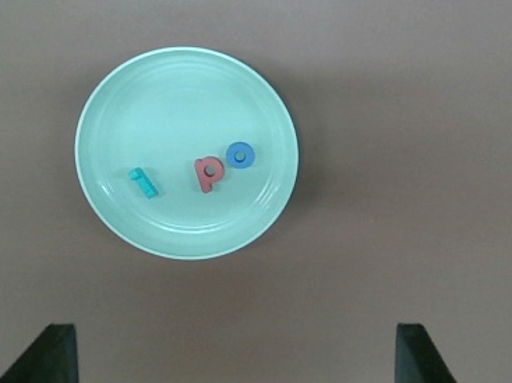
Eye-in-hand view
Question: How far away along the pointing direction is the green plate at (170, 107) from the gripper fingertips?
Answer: roughly 0.335 m

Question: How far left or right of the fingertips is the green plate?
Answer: left: 0.082 m

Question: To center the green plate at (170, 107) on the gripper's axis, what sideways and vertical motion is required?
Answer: left: 0.082 m, up: 0.054 m

